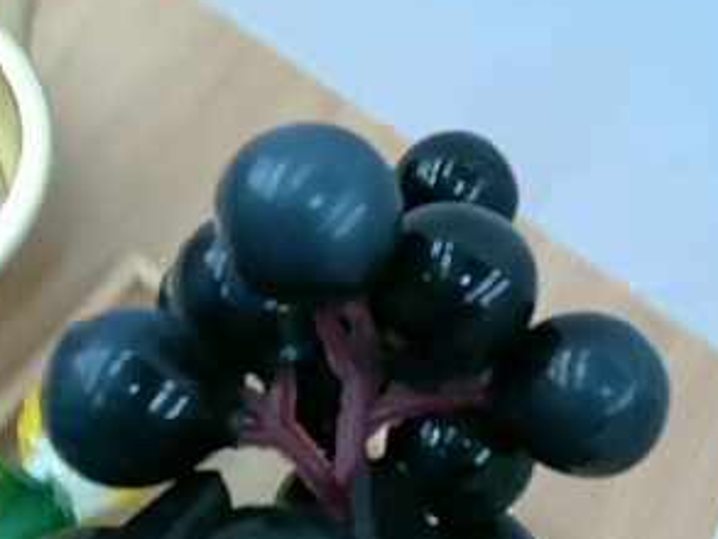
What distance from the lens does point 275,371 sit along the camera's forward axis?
0.124 metres

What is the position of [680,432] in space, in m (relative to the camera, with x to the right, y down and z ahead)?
(0.155, 0.079, 0.453)

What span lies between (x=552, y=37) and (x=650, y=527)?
0.223 m

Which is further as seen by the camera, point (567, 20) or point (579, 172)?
point (579, 172)

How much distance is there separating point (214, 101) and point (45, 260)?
0.379ft

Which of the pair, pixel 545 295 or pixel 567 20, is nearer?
pixel 567 20

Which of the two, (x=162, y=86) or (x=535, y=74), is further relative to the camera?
(x=162, y=86)

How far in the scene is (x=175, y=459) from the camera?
0.114 metres

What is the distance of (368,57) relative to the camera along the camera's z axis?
458 mm

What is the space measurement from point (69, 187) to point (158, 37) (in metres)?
0.096

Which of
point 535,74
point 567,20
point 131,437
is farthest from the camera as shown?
point 535,74

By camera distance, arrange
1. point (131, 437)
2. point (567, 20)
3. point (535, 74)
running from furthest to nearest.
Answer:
point (535, 74) → point (567, 20) → point (131, 437)

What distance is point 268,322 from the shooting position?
0.120 metres

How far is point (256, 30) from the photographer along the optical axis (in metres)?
0.489

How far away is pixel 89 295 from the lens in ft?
1.339

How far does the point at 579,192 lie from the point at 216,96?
18.2 centimetres

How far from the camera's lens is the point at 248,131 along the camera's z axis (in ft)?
1.525

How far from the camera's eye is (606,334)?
0.118 metres

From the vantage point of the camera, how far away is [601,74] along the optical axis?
1.275 ft

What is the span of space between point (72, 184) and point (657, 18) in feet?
0.849

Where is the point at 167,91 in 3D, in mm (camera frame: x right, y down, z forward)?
(-92, -86, 463)

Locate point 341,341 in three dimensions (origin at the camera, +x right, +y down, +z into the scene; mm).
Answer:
(-2, 9, 124)
